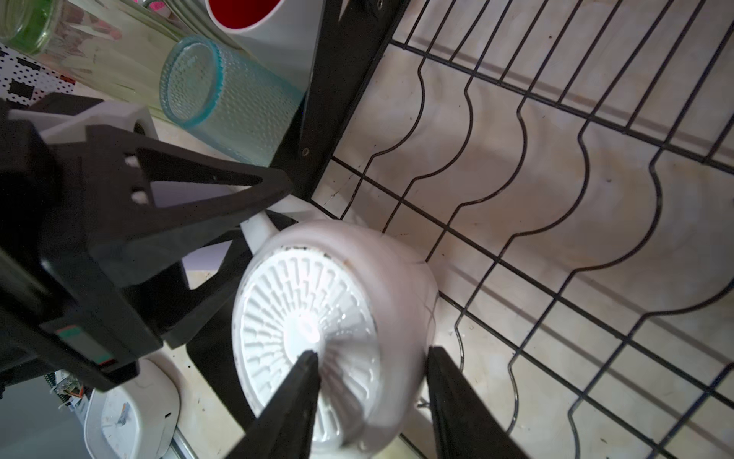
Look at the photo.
### Should someone who says the teal tumbler at (227, 107) appears right of the gripper in the wrist camera view be corrected?
yes

### If the gripper's shell got scuffed by the teal tumbler at (227, 107), which side, right or left in the camera's view, would the scuff least likely be on?
right

